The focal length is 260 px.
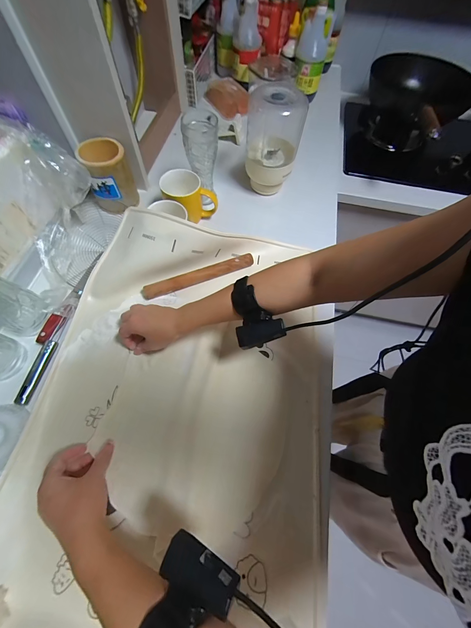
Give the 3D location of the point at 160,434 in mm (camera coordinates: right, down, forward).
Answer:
(-114, 183, 394)

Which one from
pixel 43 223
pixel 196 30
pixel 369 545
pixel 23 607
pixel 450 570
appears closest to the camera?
pixel 450 570

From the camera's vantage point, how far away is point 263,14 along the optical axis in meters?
0.76

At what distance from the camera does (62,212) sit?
50.7 centimetres

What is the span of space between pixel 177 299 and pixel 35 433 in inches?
12.20

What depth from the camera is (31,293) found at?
0.44m

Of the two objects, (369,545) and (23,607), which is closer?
(23,607)

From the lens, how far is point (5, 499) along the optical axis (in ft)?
1.17

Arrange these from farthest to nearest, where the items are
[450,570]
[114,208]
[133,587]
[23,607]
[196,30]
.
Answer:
1. [196,30]
2. [114,208]
3. [23,607]
4. [133,587]
5. [450,570]

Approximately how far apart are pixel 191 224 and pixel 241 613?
55.4 centimetres

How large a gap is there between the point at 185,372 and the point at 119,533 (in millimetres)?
228

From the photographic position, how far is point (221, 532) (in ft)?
1.16

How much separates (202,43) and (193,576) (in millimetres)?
1247

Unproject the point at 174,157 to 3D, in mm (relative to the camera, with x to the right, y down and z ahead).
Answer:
(-170, -439, 726)

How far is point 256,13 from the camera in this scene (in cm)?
75.0

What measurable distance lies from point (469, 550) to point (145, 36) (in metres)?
1.03

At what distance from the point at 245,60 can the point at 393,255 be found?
0.92 m

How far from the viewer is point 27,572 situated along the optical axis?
0.33 metres

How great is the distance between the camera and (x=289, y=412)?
1.388ft

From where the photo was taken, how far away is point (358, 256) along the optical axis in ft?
0.92

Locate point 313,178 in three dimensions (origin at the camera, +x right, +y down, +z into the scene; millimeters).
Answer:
(255, -441, 842)

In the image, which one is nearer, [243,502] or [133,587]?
[133,587]

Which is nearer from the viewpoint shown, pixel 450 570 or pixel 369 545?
pixel 450 570
